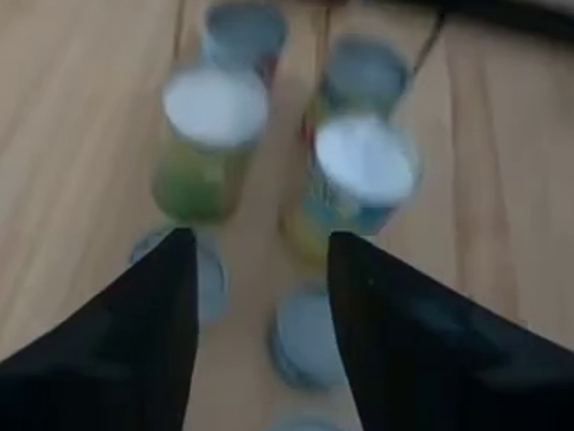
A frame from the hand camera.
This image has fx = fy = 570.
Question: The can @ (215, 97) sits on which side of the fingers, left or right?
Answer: left

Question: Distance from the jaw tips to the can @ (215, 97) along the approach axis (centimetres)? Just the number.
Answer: 25.2

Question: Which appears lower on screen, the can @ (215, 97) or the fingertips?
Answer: the fingertips

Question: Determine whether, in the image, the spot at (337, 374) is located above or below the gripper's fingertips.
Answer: below

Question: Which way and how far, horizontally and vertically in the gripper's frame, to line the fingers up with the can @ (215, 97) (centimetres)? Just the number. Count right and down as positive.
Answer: (-1.5, 2.7)

